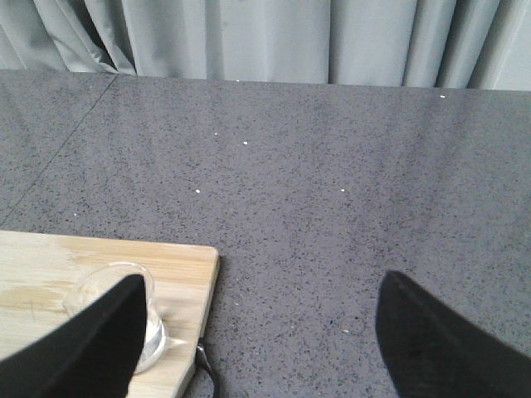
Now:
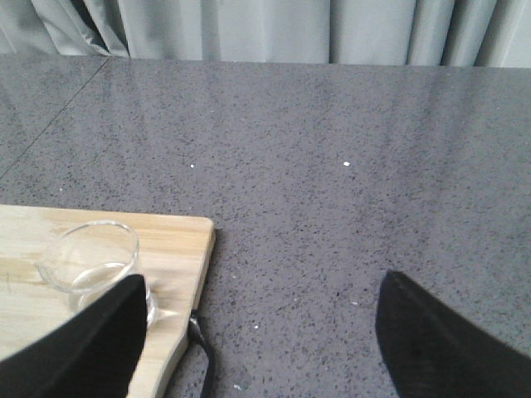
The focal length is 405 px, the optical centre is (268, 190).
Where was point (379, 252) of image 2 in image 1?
[370, 280]
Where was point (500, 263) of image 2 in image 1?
[480, 293]
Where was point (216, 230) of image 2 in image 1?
[220, 258]
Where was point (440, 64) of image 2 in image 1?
[435, 85]
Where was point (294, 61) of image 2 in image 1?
[294, 81]
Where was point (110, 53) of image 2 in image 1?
[118, 71]
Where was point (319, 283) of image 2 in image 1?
[314, 311]
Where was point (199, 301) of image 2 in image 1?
[205, 328]
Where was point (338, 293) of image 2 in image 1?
[331, 321]
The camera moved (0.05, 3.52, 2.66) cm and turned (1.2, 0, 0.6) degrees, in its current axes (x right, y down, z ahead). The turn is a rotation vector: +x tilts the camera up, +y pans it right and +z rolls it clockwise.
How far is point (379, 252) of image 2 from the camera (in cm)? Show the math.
In image 1: (370, 280)
Lens distortion: small
With the camera's turn undone = (370, 280) rotated by (-1.2, 0, -0.6) degrees = (371, 288)
Shift in y = 288 − 252 = 36 px
Pixels from centre = 288 − 190 = 98 px
Depth = (focal length × move down − pixels from centre × move ahead) / shift = (405 × 3.52 − 98 × 2.66) / 36 = (1425.6 − 260.68) / 36 = 1164.92 / 36 = 32.4 cm
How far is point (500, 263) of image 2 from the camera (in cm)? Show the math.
In image 1: (480, 293)
Lens distortion: small
With the camera's turn undone = (480, 293) rotated by (-1.2, 0, -0.6) degrees = (482, 300)
Shift in y = 300 − 263 = 37 px
Pixels from centre = 300 − 190 = 110 px
Depth = (focal length × move down − pixels from centre × move ahead) / shift = (405 × 3.52 − 110 × 2.66) / 37 = (1425.6 − 292.6) / 37 = 1133 / 37 = 30.6 cm
